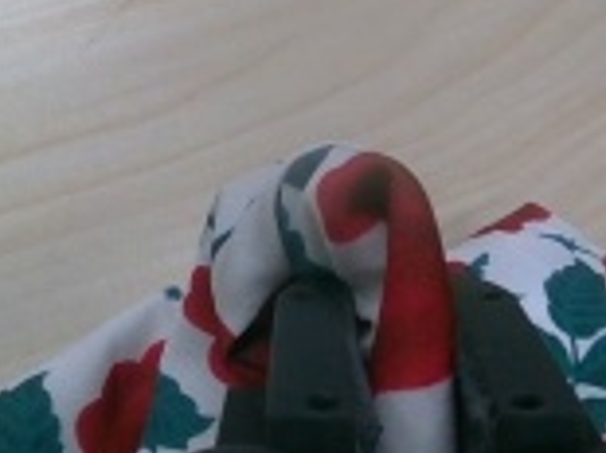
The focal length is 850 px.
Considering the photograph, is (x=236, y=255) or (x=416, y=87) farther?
(x=416, y=87)

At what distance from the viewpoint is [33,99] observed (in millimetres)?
214

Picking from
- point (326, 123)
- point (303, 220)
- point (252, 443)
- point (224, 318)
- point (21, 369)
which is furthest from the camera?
point (326, 123)

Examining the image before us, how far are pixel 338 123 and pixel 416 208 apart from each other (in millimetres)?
138

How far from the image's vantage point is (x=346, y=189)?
0.098m

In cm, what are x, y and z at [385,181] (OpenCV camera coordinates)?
(0.9, -0.5, 9.8)

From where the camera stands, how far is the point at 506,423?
7.3 cm

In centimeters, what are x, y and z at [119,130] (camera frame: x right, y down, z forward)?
(-4.6, -2.4, 21.4)

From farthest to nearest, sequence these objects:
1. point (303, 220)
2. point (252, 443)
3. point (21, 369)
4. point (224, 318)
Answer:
point (21, 369)
point (224, 318)
point (303, 220)
point (252, 443)

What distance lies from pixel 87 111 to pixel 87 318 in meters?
0.058

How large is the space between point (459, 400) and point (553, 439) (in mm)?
13

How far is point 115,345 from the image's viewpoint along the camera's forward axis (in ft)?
0.547

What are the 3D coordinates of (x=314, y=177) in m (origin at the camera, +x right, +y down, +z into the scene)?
(0.001, -0.006, 0.104)

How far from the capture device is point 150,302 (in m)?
0.178

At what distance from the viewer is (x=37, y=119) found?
0.692 ft

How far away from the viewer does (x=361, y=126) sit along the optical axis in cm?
23.2

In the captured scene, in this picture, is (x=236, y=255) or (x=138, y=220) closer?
(x=236, y=255)

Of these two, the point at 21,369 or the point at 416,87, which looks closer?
the point at 21,369

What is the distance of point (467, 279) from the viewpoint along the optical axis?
0.109 m

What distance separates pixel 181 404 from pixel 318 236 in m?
0.047

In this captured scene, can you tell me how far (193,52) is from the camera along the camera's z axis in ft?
0.766

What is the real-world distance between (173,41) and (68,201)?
0.059 metres
